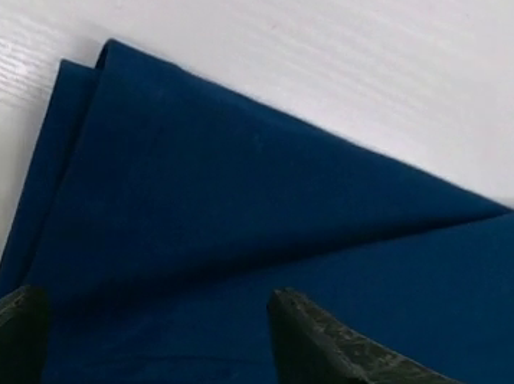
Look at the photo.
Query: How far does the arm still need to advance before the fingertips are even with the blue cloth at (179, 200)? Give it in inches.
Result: Around 2.4 inches.
